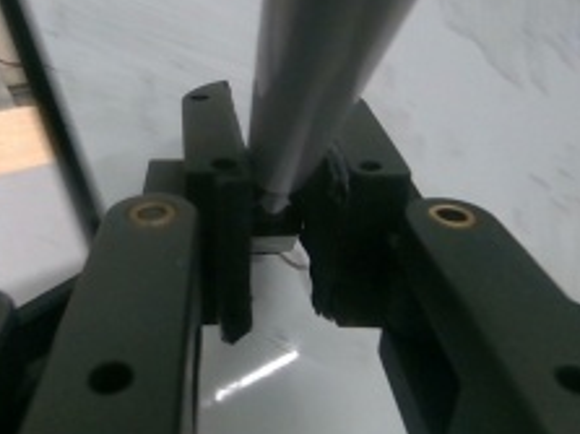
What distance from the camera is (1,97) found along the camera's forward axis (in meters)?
1.406

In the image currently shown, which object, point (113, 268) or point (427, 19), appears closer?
point (113, 268)

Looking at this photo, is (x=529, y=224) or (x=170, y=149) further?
(x=529, y=224)

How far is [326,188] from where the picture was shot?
93 millimetres

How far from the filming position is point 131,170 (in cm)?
11.2

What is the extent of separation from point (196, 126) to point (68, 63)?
0.034 metres

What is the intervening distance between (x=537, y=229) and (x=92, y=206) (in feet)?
0.445

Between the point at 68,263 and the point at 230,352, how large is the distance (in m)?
0.160

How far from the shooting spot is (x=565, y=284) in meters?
0.183

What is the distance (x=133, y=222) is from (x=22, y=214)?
0.218 metres

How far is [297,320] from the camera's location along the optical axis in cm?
12.6

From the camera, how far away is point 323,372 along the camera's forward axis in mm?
128

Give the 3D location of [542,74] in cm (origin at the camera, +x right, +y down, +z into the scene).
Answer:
(8.7, -5.0, 20.3)

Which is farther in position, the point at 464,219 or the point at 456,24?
the point at 456,24

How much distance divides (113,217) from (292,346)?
6.1 centimetres

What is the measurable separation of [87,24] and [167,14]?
20 millimetres

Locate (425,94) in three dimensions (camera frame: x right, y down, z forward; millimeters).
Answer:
(39, -36, 167)

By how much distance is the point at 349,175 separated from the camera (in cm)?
8.6

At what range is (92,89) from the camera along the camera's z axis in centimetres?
11.1

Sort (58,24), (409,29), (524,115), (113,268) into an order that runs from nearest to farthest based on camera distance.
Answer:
(113,268) → (58,24) → (409,29) → (524,115)

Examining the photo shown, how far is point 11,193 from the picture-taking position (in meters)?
0.273

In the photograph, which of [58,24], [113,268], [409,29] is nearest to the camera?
[113,268]

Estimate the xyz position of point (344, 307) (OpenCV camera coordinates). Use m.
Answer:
(0.009, 0.015, 0.093)
